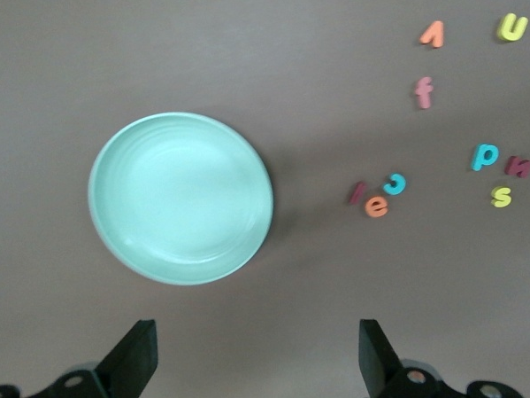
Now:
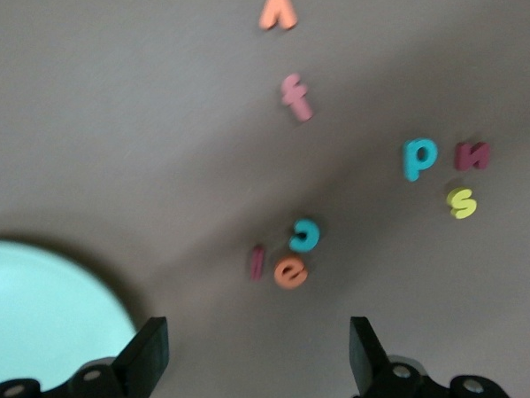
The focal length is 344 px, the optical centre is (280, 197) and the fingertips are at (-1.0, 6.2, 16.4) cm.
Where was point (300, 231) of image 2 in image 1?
[393, 180]
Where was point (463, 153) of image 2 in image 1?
[513, 163]
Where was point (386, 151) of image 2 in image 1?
[466, 145]
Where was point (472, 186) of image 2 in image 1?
[512, 187]
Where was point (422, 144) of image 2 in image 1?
[490, 147]
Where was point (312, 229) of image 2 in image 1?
[401, 181]
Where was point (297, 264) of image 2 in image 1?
[383, 202]
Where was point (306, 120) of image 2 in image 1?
[424, 109]
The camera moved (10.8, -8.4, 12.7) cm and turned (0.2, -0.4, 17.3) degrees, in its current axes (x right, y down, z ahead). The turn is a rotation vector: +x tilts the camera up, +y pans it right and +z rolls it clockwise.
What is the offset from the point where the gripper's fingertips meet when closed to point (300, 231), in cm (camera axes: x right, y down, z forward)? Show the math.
Match in image 1: (393, 180)
Lens distortion: small
Corrected for the turn = (393, 180) rotated by (-0.2, 0.4, -17.3) degrees = (386, 148)
Parallax in x = 386 - 300 = 86 px
Pixels from centre = 386 - 280 = 106 px
Depth = (focal length * move right - pixels from centre * move ahead) / parallax = (344 * 10.8 - 106 * 12.7) / 86 = (3715.2 - 1346.2) / 86 = 2369 / 86 = 27.5 cm
Right of the camera = (x - centre x) * depth / focal length = (300 - 280) * 27.5 / 344 = 1.6 cm
Down from the camera = (y - centre y) * depth / focal length = (231 - 197) * 27.5 / 344 = 2.7 cm
From the fingertips = (right, down, depth) - fingertips = (1.6, 2.7, 27.5) - (-1.0, 6.2, 16.4) = (2.6, -3.5, 11.1) cm
Is that point where the fingertips would close? no
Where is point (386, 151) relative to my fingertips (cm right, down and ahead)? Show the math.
Match in image 1: (466, 145)
Lens distortion: small
Corrected for the turn = (466, 145) rotated by (-0.2, 0.4, -17.3) degrees = (445, 93)
Parallax in x = 445 - 386 = 59 px
Pixels from centre = 445 - 280 = 165 px
Depth = (focal length * move right - pixels from centre * move ahead) / parallax = (344 * 10.8 - 165 * 12.7) / 59 = (3715.2 - 2095.5) / 59 = 1619.7 / 59 = 27.5 cm
Right of the camera = (x - centre x) * depth / focal length = (386 - 280) * 27.5 / 344 = 8.5 cm
Down from the camera = (y - centre y) * depth / focal length = (151 - 197) * 27.5 / 344 = -3.7 cm
From the fingertips = (right, down, depth) - fingertips = (8.5, -3.7, 27.5) - (-1.0, 6.2, 16.4) = (9.5, -9.9, 11.1) cm
Is that point where the fingertips would close? no
